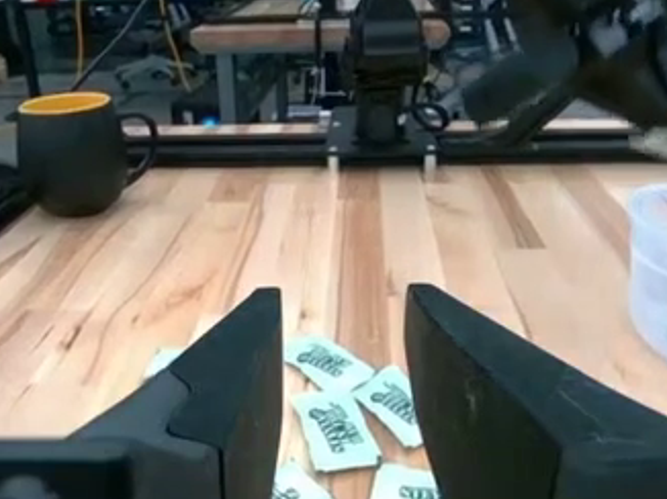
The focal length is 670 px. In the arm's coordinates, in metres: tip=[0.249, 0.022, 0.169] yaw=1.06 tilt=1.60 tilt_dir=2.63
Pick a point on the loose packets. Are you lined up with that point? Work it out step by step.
Loose packets: pixel (344, 420)
Where the gripper would land if it went straight down: below the picture
Error right in the picture ≈ 0.011 m
Error up in the picture ≈ 0.203 m
Picture right, in the arm's axes = (cos(yaw), sin(yaw)) = (cos(1.06), sin(1.06)) = (0.489, 0.872)
Picture up, in the arm's axes = (-sin(yaw), cos(yaw)) = (-0.872, 0.489)
Move = error right × picture right + error up × picture up = 0.011 × (0.489, 0.872) + 0.203 × (-0.872, 0.489) = (-0.172, 0.109) m
New position = tip + move = (0.249, 0.022) + (-0.172, 0.109) = (0.077, 0.131) m
Distance to move = √((-0.172)² + 0.109²) = 0.204 m
Lined up (within 0.02 m)? 0.204 ≥ 0.02, so no
